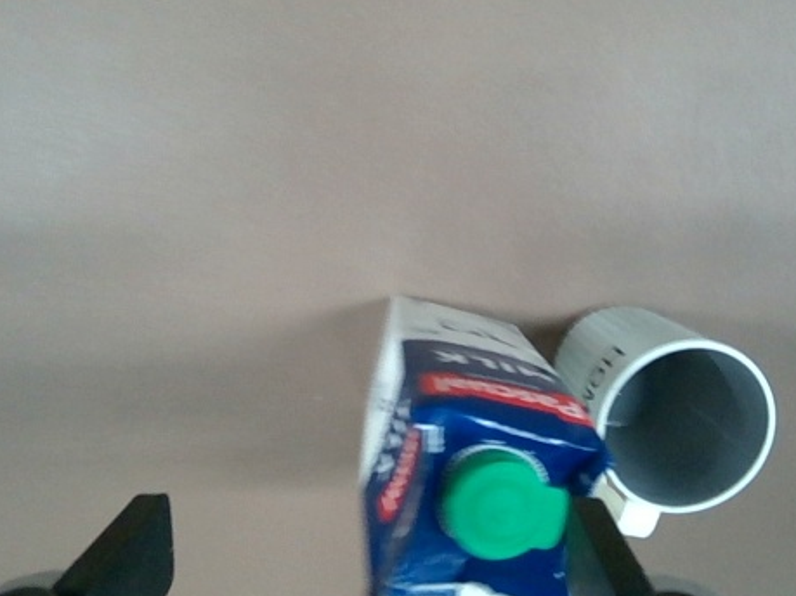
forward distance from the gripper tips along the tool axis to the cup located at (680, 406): 8 inches.
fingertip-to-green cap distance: 2 inches.
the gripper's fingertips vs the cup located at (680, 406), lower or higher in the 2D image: Lower.
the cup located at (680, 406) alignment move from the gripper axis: 6 inches to the right, then 1 inch down.
